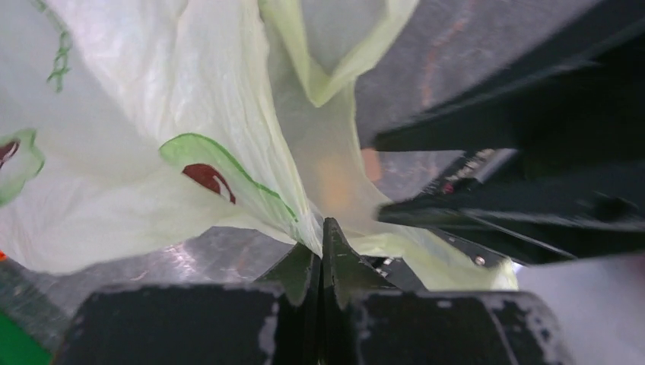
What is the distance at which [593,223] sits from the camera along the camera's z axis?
0.327 feet

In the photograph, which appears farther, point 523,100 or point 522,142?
point 522,142

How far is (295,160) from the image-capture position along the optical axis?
0.310m

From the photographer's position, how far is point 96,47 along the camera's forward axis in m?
0.229

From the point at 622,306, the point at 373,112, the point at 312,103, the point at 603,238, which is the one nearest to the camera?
the point at 603,238

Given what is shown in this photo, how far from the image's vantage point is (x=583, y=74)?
0.111 meters

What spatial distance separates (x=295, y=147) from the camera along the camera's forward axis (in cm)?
31.0

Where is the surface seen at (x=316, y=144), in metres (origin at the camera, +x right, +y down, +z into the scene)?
(-0.011, -0.038, 0.316)

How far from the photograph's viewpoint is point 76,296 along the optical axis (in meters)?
0.268

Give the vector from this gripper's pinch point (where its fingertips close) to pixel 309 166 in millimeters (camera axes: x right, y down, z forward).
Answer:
(-16, -34, 165)

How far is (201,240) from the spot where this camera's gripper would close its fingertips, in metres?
0.181

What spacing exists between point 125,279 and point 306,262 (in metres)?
0.256

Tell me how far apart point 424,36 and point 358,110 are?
11.1 cm

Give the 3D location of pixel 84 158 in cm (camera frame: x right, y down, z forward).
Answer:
(-18.7, -2.0, 25.0)

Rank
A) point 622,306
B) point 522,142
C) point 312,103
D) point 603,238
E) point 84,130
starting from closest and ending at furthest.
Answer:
point 603,238, point 522,142, point 84,130, point 312,103, point 622,306

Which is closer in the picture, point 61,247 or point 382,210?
point 382,210

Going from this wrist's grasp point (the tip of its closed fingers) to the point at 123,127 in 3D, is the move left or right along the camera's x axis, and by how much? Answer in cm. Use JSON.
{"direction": "left", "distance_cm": 15.2}

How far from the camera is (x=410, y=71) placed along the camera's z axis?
0.346m

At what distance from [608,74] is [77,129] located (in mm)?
319

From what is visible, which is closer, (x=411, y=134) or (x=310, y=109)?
(x=411, y=134)

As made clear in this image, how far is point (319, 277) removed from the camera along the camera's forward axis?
88mm

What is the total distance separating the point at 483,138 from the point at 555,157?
3.1cm

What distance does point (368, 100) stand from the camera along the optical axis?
33.4cm

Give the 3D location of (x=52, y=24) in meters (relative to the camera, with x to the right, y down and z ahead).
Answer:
(-0.203, -0.117, 0.240)

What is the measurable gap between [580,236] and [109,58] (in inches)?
11.52

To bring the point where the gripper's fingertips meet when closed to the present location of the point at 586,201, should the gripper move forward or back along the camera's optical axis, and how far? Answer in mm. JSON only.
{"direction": "back", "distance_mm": 52}
